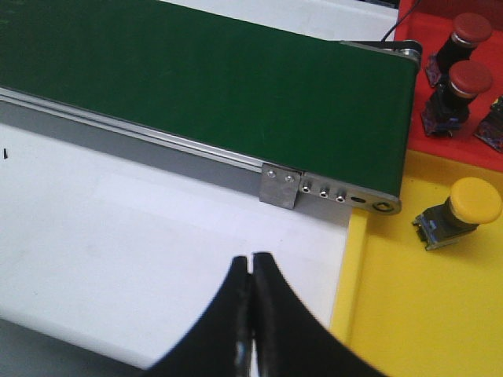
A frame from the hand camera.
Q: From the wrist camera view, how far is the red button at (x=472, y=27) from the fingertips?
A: 38.7cm.
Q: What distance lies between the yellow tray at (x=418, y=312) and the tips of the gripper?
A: 26.4cm.
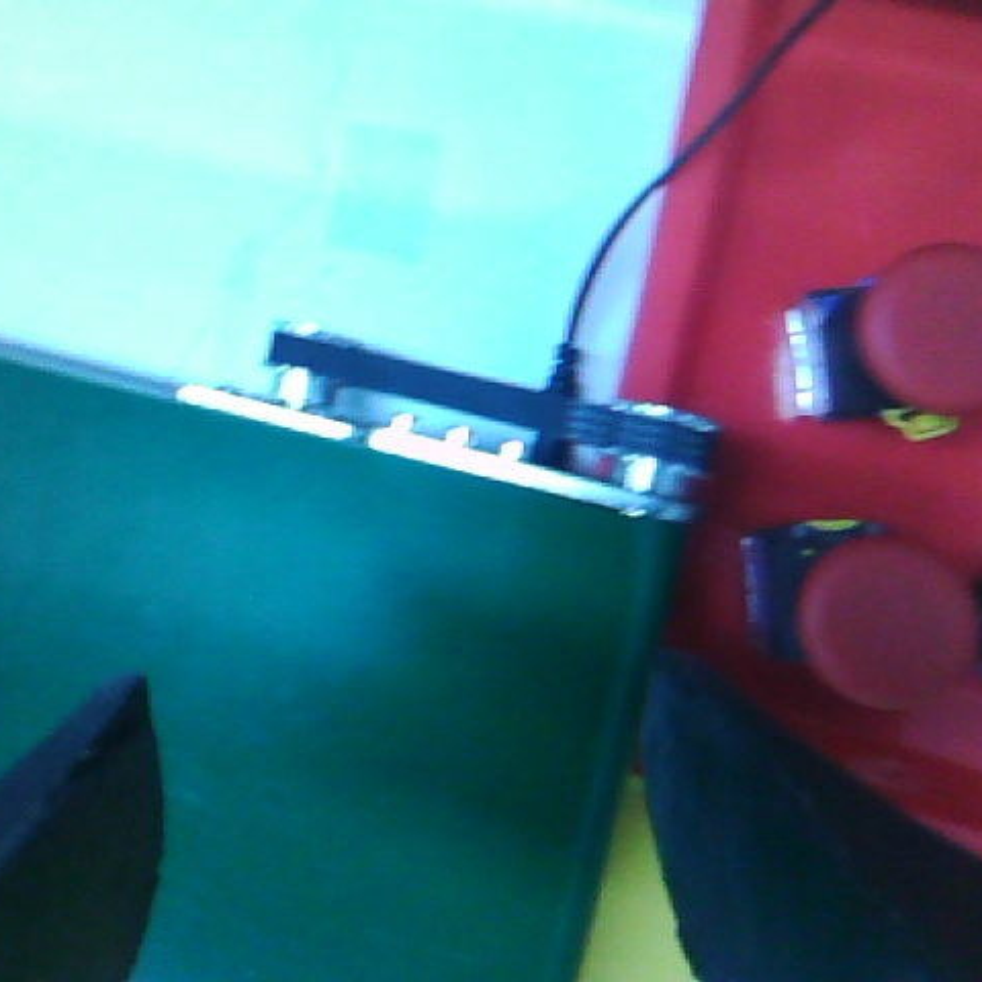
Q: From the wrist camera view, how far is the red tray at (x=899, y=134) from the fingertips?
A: 26.4cm.
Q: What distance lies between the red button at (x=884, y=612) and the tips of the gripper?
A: 15.4cm.
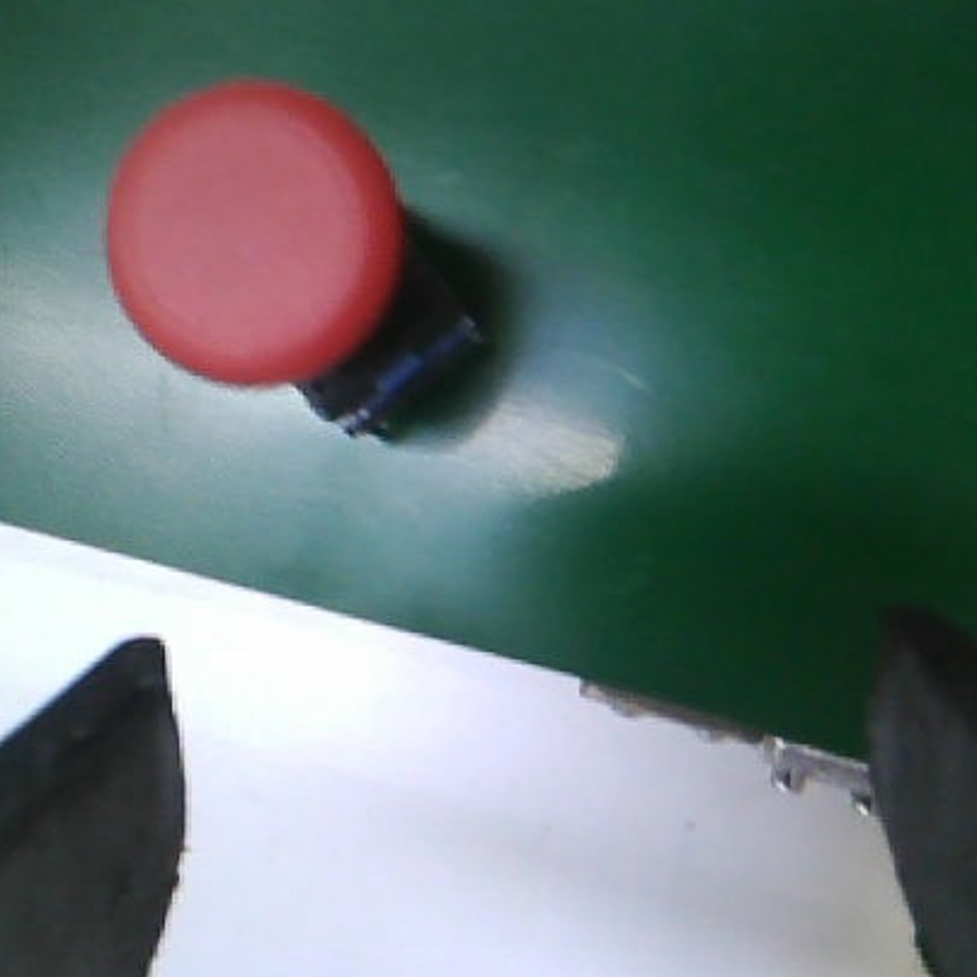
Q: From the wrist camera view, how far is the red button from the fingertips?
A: 7.1cm.
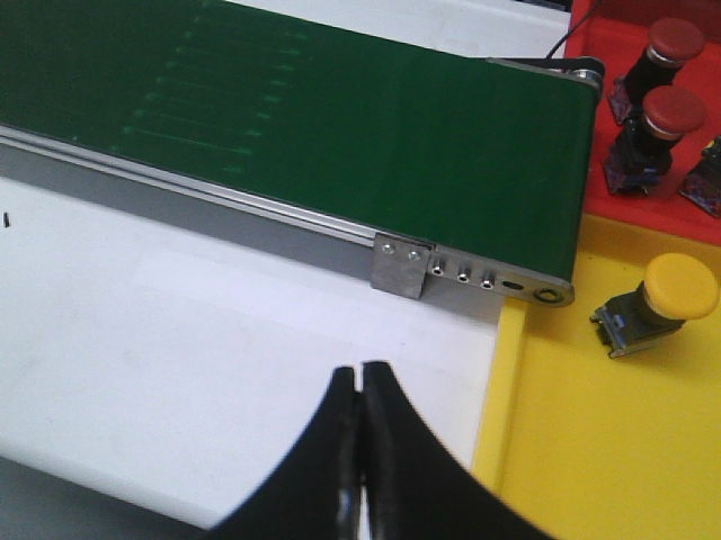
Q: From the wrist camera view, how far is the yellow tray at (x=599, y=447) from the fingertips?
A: 26.4cm.
